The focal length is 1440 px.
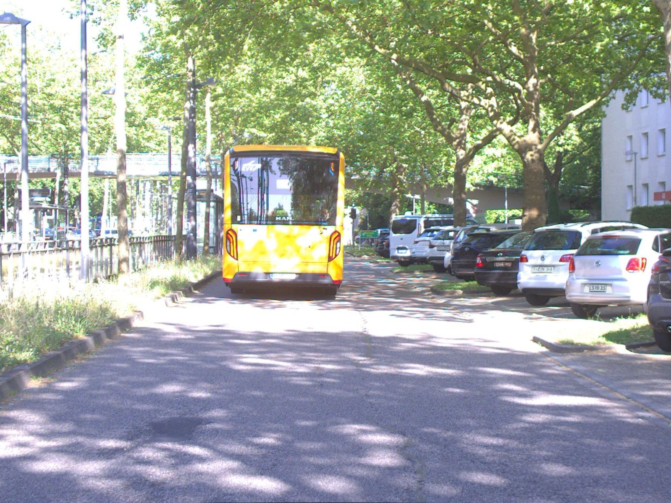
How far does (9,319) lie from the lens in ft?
53.3

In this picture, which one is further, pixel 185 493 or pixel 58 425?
pixel 58 425

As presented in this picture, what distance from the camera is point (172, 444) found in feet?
32.8

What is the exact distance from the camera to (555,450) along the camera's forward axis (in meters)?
9.93

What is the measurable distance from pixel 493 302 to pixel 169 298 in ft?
21.6

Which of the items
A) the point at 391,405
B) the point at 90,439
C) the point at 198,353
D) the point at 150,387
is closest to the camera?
the point at 90,439

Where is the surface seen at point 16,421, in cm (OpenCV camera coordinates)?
(-242, 128, 1085)

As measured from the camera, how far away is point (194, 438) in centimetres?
1022

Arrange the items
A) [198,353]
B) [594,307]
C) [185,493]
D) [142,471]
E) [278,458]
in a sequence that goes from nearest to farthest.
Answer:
[185,493], [142,471], [278,458], [198,353], [594,307]

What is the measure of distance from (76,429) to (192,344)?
7.66 metres

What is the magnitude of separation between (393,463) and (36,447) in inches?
95.3

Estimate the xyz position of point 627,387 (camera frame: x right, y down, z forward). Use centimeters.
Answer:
(277, 129, 1370)

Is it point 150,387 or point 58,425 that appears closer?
point 58,425

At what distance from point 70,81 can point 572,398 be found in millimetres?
65178

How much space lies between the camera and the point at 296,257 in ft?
96.6

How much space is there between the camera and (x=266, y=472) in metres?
8.91

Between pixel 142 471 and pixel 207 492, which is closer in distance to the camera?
pixel 207 492

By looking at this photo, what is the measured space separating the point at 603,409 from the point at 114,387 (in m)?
4.41

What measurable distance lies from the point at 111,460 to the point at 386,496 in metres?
2.04

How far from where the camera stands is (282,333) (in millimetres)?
20165

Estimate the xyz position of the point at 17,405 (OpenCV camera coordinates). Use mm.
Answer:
(-2634, 1270, 11861)

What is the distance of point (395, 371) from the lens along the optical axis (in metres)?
15.2

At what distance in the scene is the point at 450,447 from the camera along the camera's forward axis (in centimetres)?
993
